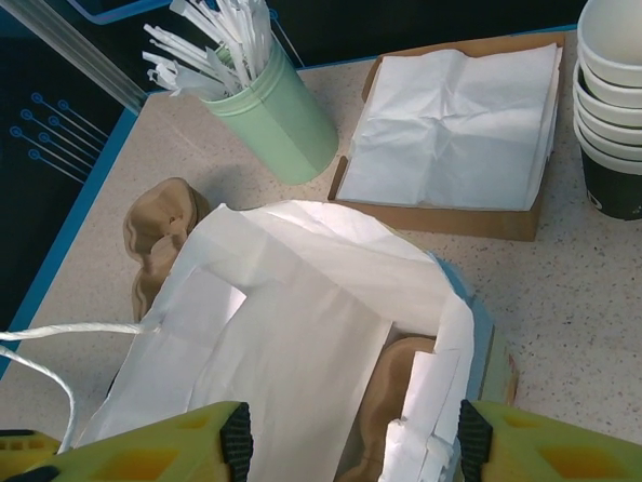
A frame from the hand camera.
In the picture, is moving to the box at (517,226) from the centre a move away from or towards the right edge? Answer: towards
If the robot turns its camera a little to the right, does the box at (517,226) move toward the middle of the view? Answer: yes
